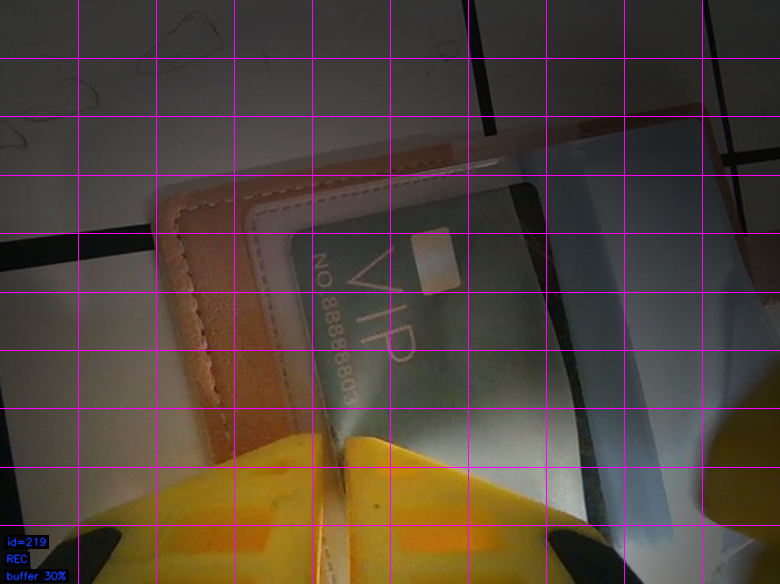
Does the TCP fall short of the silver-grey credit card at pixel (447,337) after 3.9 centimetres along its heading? no
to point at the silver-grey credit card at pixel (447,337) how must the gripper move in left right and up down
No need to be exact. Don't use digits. right two centimetres and up one centimetre
